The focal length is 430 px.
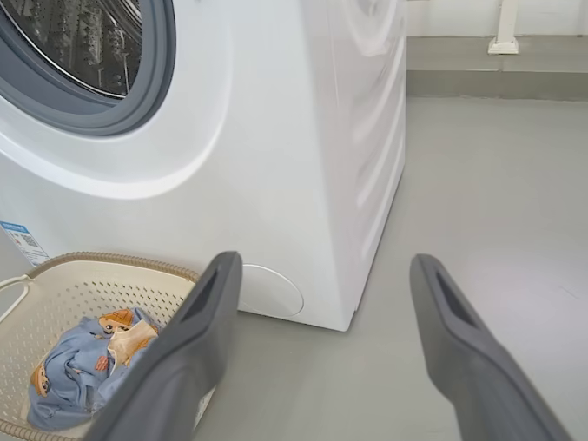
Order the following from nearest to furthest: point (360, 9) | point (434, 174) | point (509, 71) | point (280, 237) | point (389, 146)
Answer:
point (360, 9)
point (280, 237)
point (389, 146)
point (434, 174)
point (509, 71)

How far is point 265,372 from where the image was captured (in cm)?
55.6

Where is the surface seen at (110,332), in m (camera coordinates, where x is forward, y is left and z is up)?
(0.587, 0.240, -0.147)

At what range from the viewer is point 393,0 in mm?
554

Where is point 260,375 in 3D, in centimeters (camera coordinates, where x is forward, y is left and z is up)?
(55.4, 4.1, -19.2)

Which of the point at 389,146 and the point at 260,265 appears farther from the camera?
the point at 389,146

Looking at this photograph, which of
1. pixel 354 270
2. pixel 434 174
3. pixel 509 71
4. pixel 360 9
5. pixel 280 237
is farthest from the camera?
pixel 509 71

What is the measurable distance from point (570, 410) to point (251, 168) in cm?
42.1

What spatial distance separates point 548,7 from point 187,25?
1.092 meters

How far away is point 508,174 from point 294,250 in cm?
50.7

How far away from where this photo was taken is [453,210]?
2.385ft

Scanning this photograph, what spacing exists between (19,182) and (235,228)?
325 mm

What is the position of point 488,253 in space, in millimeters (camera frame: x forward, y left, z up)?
(641, -292, -50)

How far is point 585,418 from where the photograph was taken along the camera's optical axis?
447mm

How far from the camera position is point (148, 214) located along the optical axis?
528 millimetres

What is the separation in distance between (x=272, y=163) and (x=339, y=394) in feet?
0.952

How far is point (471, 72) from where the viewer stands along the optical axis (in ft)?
3.228

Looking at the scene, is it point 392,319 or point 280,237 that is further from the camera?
point 392,319

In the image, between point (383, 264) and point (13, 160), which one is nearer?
point (13, 160)

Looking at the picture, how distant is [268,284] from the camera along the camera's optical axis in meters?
0.536

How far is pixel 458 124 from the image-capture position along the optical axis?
94.1 cm

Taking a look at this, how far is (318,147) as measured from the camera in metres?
0.374

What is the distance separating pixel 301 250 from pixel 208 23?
243 millimetres
